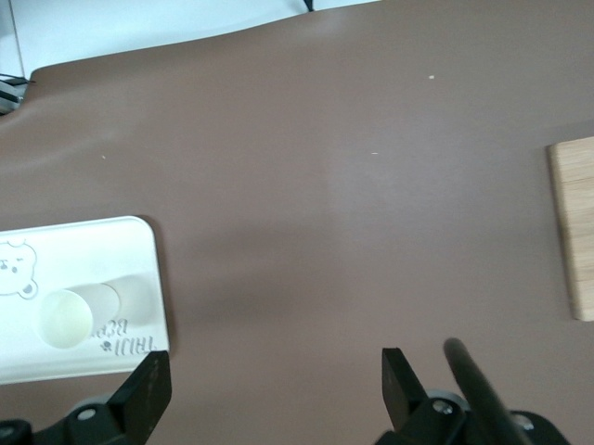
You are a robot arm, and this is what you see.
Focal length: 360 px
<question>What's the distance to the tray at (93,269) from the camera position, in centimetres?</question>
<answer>approx. 51.8 centimetres</answer>
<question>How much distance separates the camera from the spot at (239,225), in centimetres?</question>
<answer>approx. 50.5 centimetres</answer>
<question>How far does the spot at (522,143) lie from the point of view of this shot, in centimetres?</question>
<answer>approx. 47.8 centimetres</answer>
